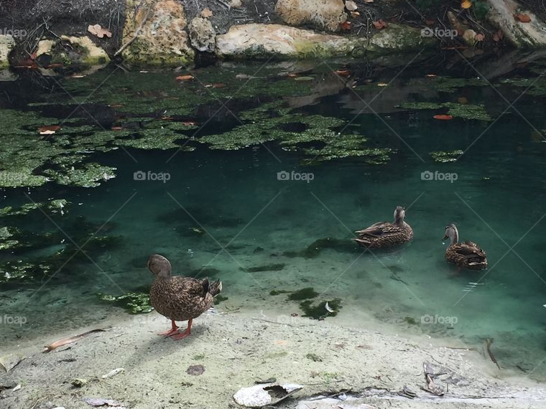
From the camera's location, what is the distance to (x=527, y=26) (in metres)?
14.6

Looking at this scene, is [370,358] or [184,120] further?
[184,120]

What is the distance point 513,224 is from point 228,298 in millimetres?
3007

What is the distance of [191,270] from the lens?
6271 millimetres

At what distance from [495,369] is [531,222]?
2700 millimetres

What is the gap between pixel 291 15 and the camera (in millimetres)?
14097

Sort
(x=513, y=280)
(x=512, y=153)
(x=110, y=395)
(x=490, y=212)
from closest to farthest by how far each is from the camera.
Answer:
(x=110, y=395) < (x=513, y=280) < (x=490, y=212) < (x=512, y=153)

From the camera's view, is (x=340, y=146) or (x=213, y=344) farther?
(x=340, y=146)

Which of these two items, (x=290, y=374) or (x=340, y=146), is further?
(x=340, y=146)

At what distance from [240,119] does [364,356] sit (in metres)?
6.06

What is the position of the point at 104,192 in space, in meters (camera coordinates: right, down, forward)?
(-1.84, -0.13, 7.89)

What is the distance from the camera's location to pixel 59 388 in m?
4.33

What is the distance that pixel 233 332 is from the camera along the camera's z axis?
500 cm

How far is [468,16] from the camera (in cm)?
1456

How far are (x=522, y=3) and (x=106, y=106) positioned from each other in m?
9.10

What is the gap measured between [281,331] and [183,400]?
1077 millimetres

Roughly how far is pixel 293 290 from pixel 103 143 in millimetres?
4349

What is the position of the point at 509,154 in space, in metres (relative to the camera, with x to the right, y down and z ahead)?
(2.85, -0.60, 8.67)

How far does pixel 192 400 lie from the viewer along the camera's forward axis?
163 inches

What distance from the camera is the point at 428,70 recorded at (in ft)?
42.2

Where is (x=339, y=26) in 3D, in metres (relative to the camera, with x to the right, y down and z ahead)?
(1.29, -3.47, 14.10)

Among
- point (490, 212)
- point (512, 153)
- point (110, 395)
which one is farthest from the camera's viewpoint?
point (512, 153)

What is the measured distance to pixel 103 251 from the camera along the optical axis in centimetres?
669
